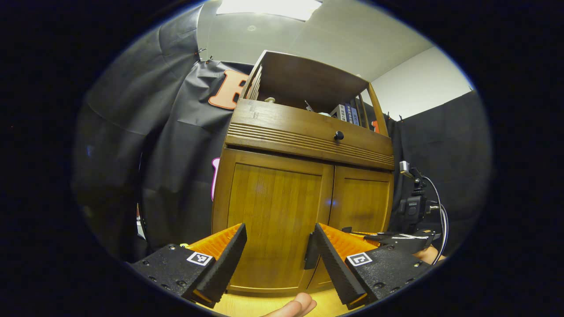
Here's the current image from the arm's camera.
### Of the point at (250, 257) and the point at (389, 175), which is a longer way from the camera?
The farther one is the point at (389, 175).

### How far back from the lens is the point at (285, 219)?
Roughly 0.275 m from the viewpoint.

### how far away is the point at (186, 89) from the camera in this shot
That's 0.518 m.

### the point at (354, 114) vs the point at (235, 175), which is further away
Farther: the point at (354, 114)

